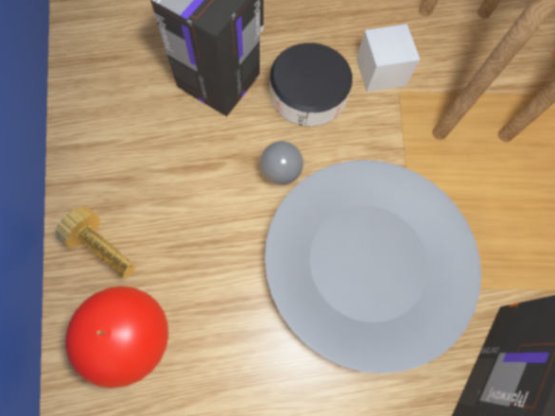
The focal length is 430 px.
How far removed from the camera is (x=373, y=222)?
421 mm

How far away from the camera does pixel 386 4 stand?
51.6 centimetres

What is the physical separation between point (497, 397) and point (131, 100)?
0.430 metres

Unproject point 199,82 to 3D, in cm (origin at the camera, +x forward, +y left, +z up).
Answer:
(42.7, 7.8, 12.4)

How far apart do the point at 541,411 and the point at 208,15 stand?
1.192 ft

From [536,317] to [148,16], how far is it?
490 mm

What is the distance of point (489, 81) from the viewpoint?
362mm

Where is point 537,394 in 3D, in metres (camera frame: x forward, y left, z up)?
(0.283, -0.167, -0.120)

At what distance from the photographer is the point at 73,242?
15.32 inches

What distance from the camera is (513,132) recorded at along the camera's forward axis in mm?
442

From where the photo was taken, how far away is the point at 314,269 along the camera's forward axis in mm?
404

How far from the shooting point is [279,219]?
40.3 centimetres

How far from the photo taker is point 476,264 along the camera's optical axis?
1.299 ft

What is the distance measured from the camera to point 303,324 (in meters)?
0.375

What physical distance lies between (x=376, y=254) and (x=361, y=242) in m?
0.018

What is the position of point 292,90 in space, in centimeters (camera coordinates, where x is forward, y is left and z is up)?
(43.1, -1.5, 11.7)
